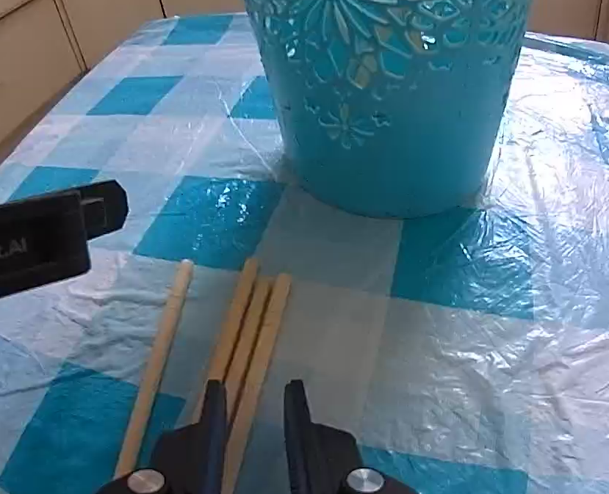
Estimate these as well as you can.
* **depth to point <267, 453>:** 12cm
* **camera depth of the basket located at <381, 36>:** 13cm
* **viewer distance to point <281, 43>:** 15cm
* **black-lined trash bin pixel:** not in the image
